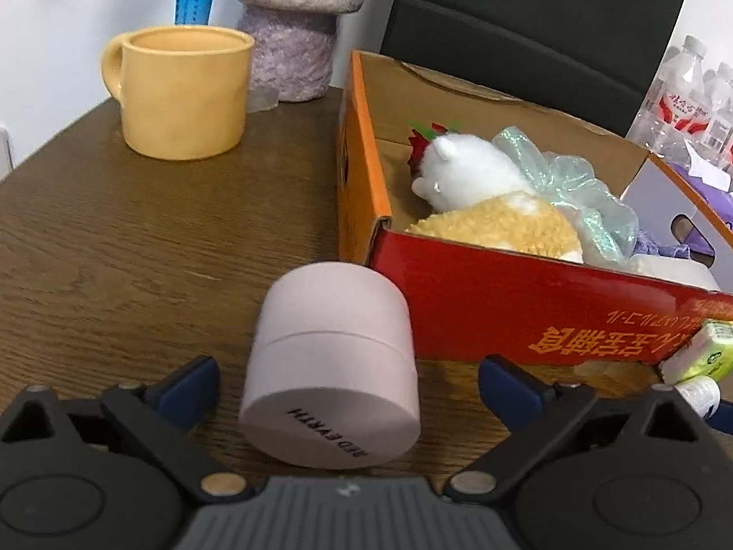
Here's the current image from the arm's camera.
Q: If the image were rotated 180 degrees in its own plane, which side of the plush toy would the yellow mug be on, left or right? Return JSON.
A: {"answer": "right"}
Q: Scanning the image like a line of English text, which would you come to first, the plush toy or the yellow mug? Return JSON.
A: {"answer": "the yellow mug"}
